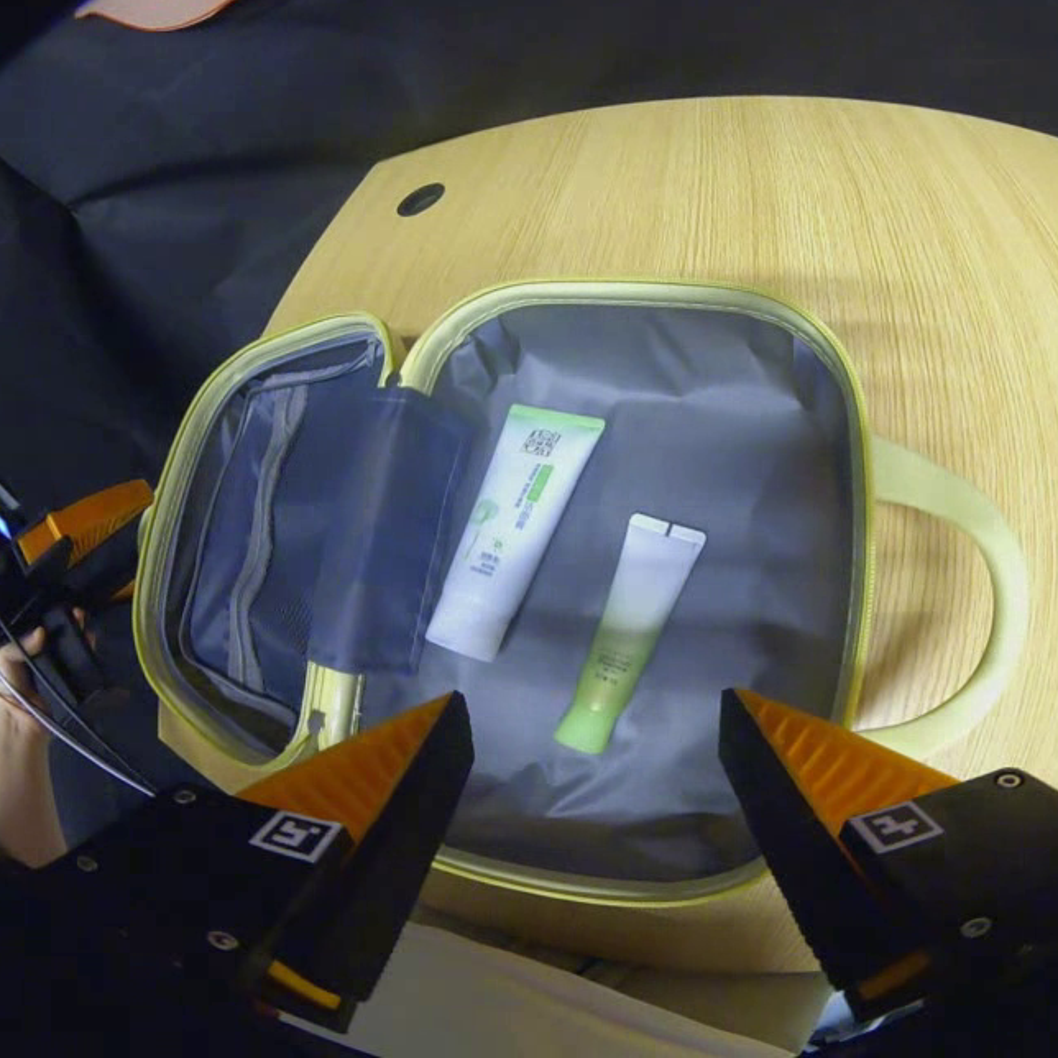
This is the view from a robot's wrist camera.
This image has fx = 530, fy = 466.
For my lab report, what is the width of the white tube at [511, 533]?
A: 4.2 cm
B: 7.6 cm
A
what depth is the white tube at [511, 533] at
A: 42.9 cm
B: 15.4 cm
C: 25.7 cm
C
